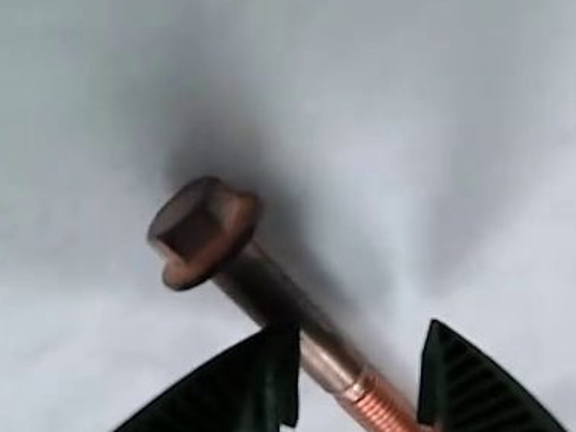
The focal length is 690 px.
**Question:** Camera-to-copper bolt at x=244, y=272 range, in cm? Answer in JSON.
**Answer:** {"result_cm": 12.6}

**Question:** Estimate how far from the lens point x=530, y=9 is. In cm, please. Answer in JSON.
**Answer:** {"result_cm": 11.7}

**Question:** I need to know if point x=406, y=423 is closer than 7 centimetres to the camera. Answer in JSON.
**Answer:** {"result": false}

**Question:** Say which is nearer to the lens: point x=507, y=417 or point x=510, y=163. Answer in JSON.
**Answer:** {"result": "point x=507, y=417"}

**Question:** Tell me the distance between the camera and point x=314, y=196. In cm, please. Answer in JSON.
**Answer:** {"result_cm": 12.8}

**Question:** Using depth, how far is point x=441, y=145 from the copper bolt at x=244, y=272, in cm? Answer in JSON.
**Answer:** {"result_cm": 4.3}

